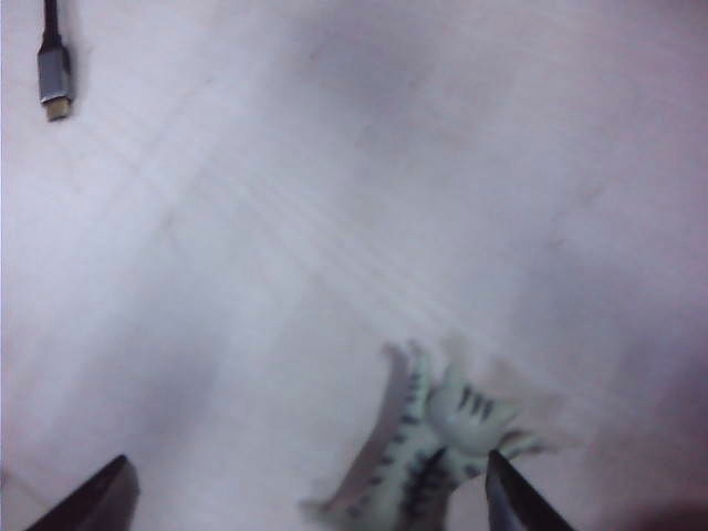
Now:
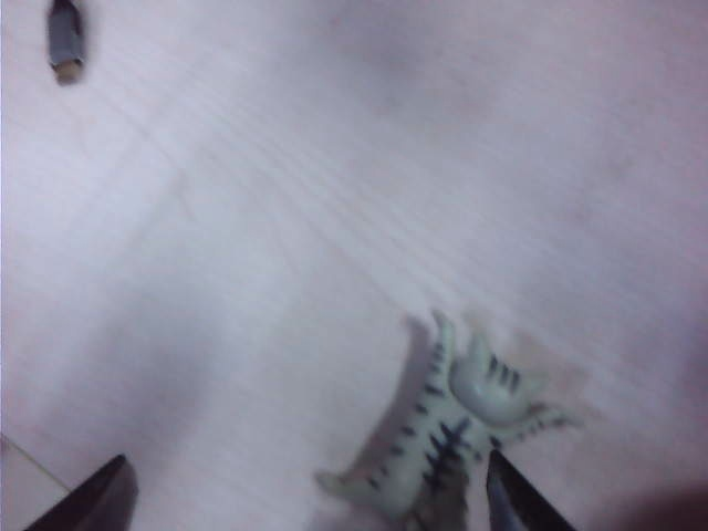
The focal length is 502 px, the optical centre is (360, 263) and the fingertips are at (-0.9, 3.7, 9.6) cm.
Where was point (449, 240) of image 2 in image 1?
[426, 269]
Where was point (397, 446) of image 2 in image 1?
[377, 475]
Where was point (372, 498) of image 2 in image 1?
[354, 525]
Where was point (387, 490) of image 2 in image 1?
[368, 518]
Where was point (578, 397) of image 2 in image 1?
[552, 424]
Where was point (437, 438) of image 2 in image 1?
[414, 467]
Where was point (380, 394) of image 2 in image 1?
[362, 422]
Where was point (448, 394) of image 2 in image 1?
[425, 423]
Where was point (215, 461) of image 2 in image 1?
[204, 487]
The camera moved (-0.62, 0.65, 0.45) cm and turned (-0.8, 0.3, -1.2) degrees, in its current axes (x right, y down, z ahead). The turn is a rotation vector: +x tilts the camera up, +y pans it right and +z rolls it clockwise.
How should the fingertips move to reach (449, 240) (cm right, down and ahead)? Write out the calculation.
In image 1: (426, 269)
Lens distortion: small
Corrected for the turn = (426, 269) rotated by (0.8, -0.3, 1.2) degrees = (423, 263)
Disparity in x = 423 - 449 = -26 px
Pixels from centre = 423 - 360 = 63 px
Depth = (focal length * move right - pixels from centre * move ahead) / disparity = (502 * (-0.62) - 63 * 0.45) / (-26) = (-311.24 - 28.35) / (-26) = -339.59 / (-26) = 13.1 cm
Right of the camera = (x - centre x) * depth / focal length = (449 - 360) * 13.1 / 502 = 2.3 cm
Down from the camera = (y - centre y) * depth / focal length = (240 - 263) * 13.1 / 502 = -0.6 cm
Offset = (right, down, depth) - fingertips = (2.3, -0.6, 13.1) - (-0.9, 3.7, 9.6) = (3.2, -4.3, 3.5) cm
Would the fingertips close on that exact spot? no
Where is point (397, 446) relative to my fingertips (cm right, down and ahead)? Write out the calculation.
In image 1: (377, 475)
Lens distortion: small
Corrected for the turn = (377, 475) rotated by (0.8, -0.3, 1.2) degrees = (370, 467)
Disparity in x = 370 - 397 = -27 px
Pixels from centre = 370 - 360 = 10 px
Depth = (focal length * move right - pixels from centre * move ahead) / disparity = (502 * (-0.62) - 10 * 0.45) / (-27) = (-311.24 - 4.5) / (-27) = -315.74 / (-27) = 11.7 cm
Right of the camera = (x - centre x) * depth / focal length = (397 - 360) * 11.7 / 502 = 0.9 cm
Down from the camera = (y - centre y) * depth / focal length = (446 - 263) * 11.7 / 502 = 4.3 cm
Offset = (right, down, depth) - fingertips = (0.9, 4.3, 11.7) - (-0.9, 3.7, 9.6) = (1.8, 0.6, 2.1) cm
Would the fingertips close on that exact spot? no
